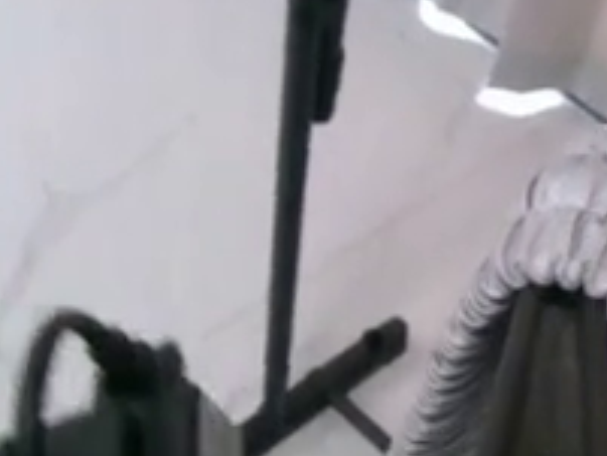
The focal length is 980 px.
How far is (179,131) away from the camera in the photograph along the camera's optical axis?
1.43 m

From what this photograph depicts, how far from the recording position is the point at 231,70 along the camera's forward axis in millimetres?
1525

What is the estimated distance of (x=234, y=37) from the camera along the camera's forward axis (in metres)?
1.57

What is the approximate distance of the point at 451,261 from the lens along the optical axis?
1.30m

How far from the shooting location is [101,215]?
1.32 meters

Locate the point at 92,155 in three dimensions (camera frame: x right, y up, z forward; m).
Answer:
(-0.265, 0.094, 1.385)

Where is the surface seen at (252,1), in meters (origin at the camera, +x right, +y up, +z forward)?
(-0.072, 0.361, 1.638)

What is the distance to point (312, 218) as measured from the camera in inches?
52.78

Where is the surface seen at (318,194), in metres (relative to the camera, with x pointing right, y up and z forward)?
(0.027, 0.045, 1.372)

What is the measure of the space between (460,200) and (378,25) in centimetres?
39.4

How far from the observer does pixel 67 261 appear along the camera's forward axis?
1264mm

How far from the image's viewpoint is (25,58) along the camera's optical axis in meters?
1.50

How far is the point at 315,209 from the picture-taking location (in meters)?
1.35
